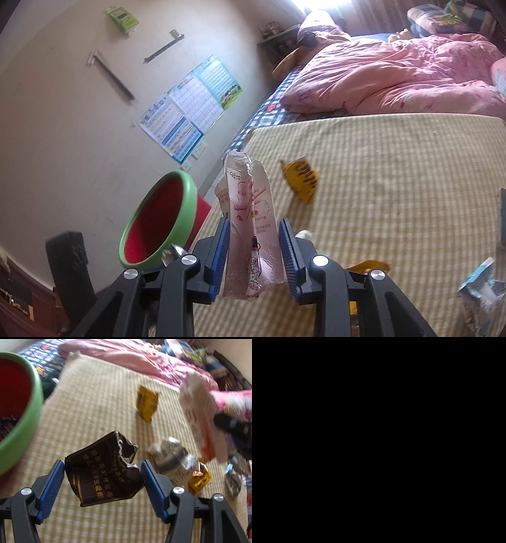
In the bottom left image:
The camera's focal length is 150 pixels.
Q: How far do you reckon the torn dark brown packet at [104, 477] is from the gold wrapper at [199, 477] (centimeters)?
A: 18.9 centimeters
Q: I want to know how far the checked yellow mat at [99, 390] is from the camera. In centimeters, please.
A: 27.3 centimeters
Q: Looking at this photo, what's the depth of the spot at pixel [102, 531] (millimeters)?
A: 149 millimeters
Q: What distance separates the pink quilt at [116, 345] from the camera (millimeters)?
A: 903 millimeters
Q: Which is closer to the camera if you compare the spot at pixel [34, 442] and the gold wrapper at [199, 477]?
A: the spot at pixel [34, 442]
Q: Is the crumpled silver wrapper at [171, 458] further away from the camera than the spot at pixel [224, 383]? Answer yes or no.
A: no
